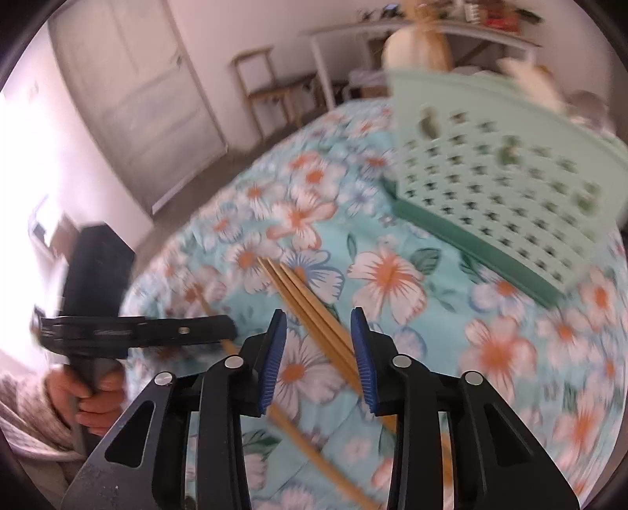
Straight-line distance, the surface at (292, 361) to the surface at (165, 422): 11.9 cm.
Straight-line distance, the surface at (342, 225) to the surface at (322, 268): 4.6 cm.
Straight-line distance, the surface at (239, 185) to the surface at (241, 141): 152.1 cm.
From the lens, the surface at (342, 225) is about 21.8 cm away.
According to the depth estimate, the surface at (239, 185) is 31.5 cm from the camera.
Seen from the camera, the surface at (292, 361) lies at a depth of 16.1 cm.
